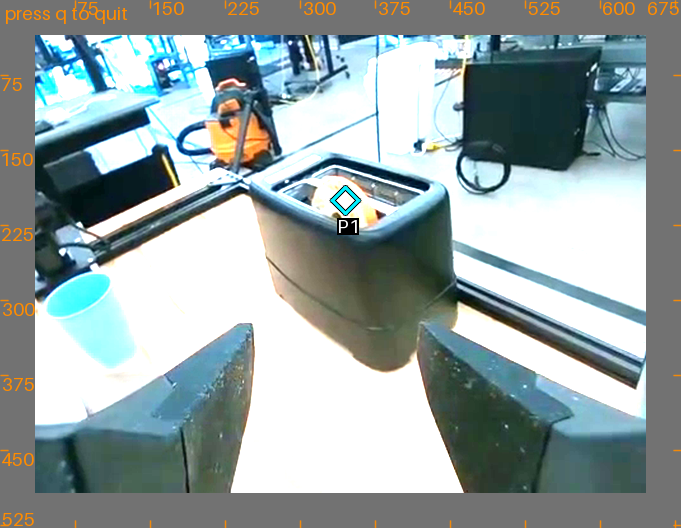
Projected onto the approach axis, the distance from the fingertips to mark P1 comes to twenty-eight centimetres.
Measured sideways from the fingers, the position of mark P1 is three centimetres to the right.
